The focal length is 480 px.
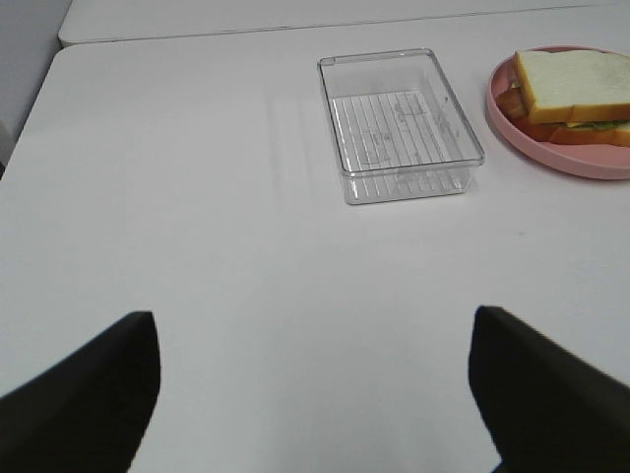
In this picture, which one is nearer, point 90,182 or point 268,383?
point 268,383

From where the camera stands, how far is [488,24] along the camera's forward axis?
0.686m

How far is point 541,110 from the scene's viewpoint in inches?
19.31

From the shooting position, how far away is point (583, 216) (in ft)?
1.509

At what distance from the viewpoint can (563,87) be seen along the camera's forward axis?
505mm

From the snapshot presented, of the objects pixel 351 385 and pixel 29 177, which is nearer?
pixel 351 385

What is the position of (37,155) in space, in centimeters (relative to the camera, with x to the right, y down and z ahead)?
(-29.5, -6.4, 52.5)

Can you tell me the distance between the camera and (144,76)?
24.32 inches

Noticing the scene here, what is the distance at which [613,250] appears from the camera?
1.425 feet

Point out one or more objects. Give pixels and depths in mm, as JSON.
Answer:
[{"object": "sandwich", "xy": [572, 93], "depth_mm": 499}]

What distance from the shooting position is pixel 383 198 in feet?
1.540

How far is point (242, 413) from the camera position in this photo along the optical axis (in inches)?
13.67

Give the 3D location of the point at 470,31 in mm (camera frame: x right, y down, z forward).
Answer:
(216, -253, 675)

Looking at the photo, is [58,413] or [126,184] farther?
[126,184]

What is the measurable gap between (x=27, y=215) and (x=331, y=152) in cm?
30.6

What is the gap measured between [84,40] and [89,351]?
69.2cm

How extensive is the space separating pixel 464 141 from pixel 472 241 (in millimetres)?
104

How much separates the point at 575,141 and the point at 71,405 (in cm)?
54.6
